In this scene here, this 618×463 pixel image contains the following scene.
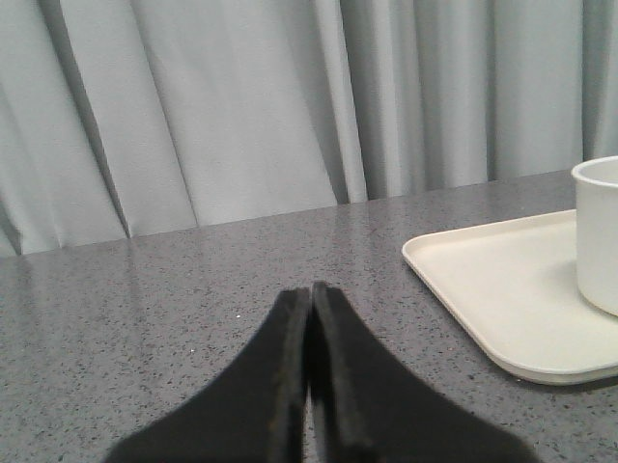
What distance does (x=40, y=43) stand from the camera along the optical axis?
550 millimetres

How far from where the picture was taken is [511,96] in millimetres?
666

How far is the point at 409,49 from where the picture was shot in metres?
0.632

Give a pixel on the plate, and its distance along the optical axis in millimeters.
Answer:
[502, 280], 366 millimeters

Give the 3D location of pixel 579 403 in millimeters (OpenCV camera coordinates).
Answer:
(133, 96, 235)

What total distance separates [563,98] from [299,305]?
66.2 cm

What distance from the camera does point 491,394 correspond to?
250 mm

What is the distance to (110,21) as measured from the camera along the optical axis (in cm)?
54.4

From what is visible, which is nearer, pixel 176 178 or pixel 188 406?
pixel 188 406

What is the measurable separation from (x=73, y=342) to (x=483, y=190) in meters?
0.492

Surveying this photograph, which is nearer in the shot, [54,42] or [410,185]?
[54,42]

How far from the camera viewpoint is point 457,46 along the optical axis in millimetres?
616

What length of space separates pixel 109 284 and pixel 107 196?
0.574 ft

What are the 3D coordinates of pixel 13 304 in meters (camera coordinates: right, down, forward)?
(-0.287, 0.091, 0.461)

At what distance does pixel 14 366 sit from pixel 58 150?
0.313m

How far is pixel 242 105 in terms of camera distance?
1.963 ft

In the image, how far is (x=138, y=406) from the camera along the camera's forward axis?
11.05 inches

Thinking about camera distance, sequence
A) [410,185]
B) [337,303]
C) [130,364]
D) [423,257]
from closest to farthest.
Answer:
[337,303] → [130,364] → [423,257] → [410,185]
